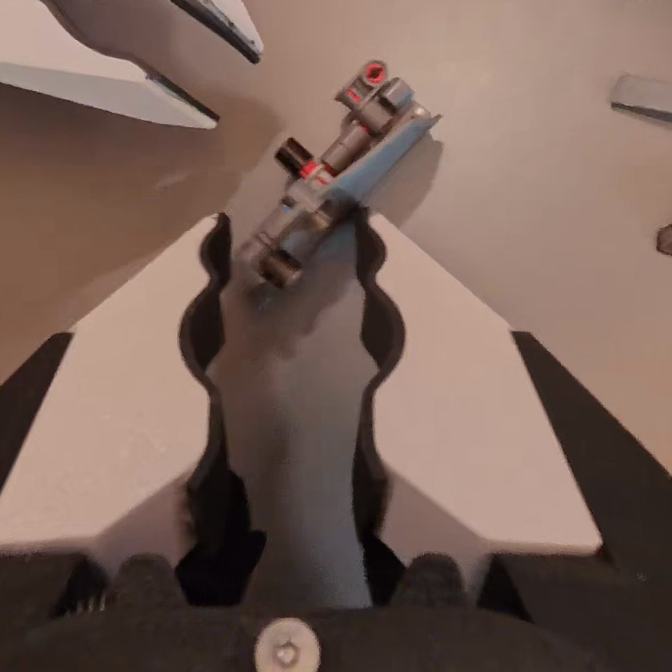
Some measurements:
Can you estimate how far the bench at (515, 189) is from the surface at (240, 373)? Reply in plain English.
About 90 millimetres apart.

Depth reading at the surface at (110, 389)? Reply in plain English.
81 millimetres, roughly.

Could you estimate how far the surface at (629, 183) is from the camera? Reply in plain English.
That's 142 millimetres.

Which is nearer in depth, the bench at (515, 189) or the surface at (455, 458)? Reply in plain English.
It looks like the surface at (455, 458) is nearer.

How much greater is the camera distance to the surface at (240, 373) than to the surface at (422, 431)? Reply in plain English.
It's 79 millimetres deeper.

Give me the range from the camera to the surface at (293, 406). Reply in plain English.
154 millimetres or so.

Compute the depth of the surface at (289, 427) in camera coordinates. Reply in plain English.
About 154 millimetres.

